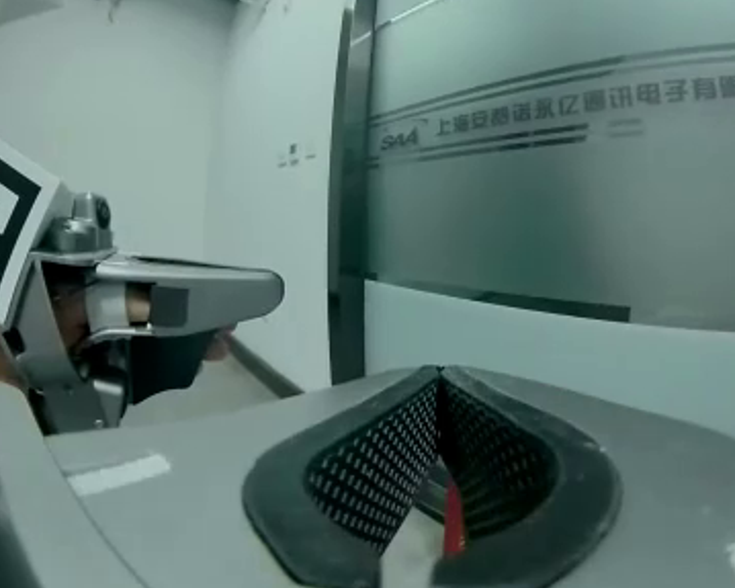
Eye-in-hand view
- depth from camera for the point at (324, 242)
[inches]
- 50in
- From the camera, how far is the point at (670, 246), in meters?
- 0.46m
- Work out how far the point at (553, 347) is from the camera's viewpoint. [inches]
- 28in
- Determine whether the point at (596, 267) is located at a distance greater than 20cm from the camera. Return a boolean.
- True
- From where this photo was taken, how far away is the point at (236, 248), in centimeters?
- 209cm
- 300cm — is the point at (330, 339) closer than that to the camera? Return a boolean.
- True
